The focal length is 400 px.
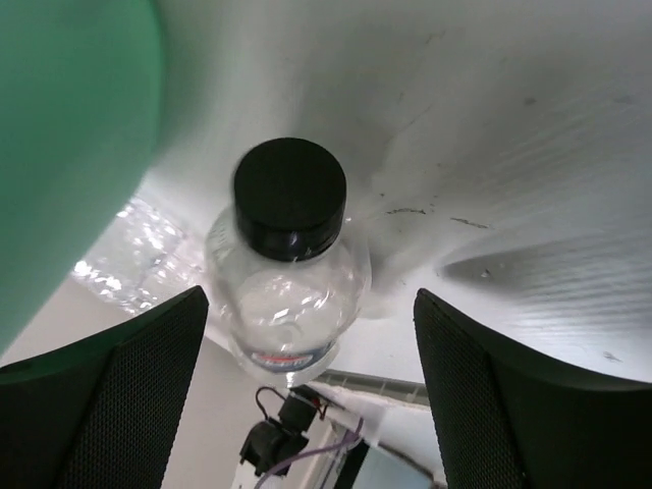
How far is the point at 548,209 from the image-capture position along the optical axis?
10.2 centimetres

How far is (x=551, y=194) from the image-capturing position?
9.8 cm

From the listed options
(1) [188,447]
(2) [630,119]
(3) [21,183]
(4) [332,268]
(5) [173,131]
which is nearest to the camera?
(2) [630,119]

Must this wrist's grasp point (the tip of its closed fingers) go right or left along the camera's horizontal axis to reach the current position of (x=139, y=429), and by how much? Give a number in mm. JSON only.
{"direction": "left", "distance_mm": 40}

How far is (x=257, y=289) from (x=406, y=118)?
0.211ft

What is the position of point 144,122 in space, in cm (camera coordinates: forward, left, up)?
(13.8, 6.3, 4.4)

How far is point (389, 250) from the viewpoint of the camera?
16.1 centimetres

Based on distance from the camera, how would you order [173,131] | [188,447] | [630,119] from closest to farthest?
[630,119] → [173,131] → [188,447]

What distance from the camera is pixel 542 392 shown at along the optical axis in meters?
0.060

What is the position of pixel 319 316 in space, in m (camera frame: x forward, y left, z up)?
(0.129, 0.002, -0.021)

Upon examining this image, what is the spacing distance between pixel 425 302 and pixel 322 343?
1.52 inches

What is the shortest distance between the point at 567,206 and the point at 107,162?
13.6cm

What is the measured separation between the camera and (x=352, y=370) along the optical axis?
0.398 m

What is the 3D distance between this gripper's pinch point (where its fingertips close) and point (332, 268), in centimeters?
3.1

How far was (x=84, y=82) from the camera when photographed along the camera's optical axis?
98mm

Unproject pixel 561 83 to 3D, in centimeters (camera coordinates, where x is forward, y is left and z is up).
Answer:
(7.5, -4.5, 3.2)

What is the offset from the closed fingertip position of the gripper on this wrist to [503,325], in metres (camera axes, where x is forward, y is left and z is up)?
(0.016, -0.080, -0.015)

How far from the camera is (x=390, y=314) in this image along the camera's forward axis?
0.219 meters

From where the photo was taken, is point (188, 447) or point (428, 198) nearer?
point (428, 198)

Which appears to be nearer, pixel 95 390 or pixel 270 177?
pixel 95 390

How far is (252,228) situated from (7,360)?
100.5 cm

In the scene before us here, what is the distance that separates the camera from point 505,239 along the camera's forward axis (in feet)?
0.395

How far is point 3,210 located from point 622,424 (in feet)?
0.412

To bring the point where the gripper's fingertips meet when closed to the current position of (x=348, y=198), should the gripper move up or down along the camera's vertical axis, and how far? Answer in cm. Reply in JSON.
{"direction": "up", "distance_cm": 3.6}

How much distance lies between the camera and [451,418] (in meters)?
0.104

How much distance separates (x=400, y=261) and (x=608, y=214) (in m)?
0.080

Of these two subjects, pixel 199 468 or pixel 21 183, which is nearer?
pixel 21 183
